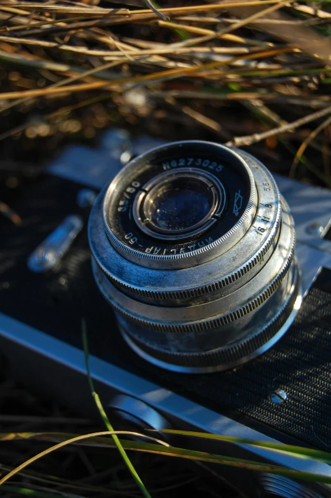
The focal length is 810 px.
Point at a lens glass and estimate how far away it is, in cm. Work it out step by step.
Location: (179, 204)
Opposite edges: (145, 213), (213, 195)
Size in the image = √((213 − 145)² + (213 − 195)²) = 70 px
Actual size ≈ 1.6 cm
Depth = focal length × actual size ÷ size in the image = 810 × 1.6 ÷ 70 = 18.5 cm
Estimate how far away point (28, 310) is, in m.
0.22
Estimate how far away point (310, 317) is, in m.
0.20
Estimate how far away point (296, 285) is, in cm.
20.1
